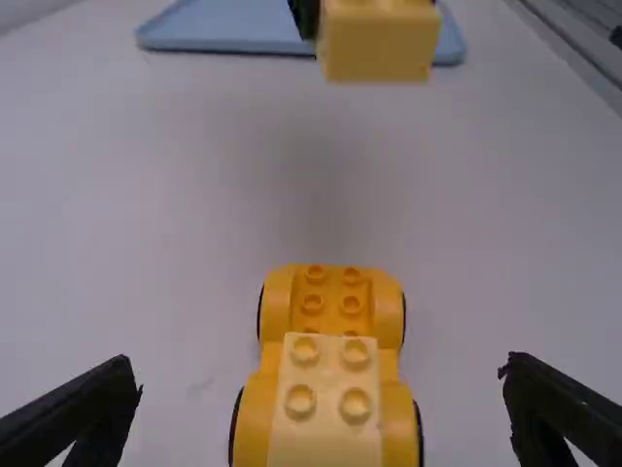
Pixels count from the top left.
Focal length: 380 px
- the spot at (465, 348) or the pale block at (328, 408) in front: The pale block at (328, 408).
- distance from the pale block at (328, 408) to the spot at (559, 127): 324 mm.
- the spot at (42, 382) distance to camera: 154 mm.
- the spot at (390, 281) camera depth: 159 mm.
